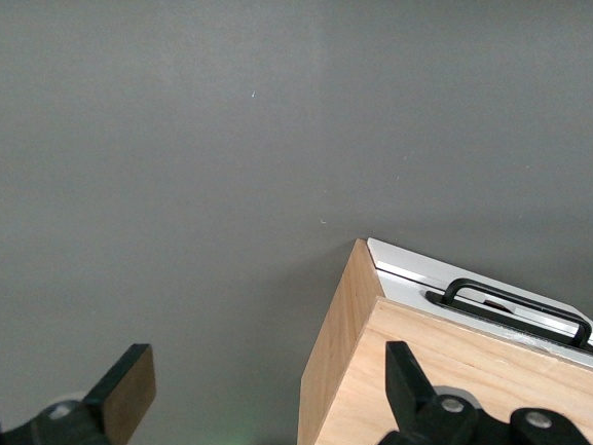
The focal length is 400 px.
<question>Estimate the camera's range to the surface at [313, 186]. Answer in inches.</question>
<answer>About 22.6 in.</answer>
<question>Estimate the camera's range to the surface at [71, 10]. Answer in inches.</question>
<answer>About 20.9 in.</answer>
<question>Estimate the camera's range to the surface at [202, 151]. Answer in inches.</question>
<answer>About 22.4 in.</answer>
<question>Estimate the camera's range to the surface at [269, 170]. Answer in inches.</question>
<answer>About 22.5 in.</answer>
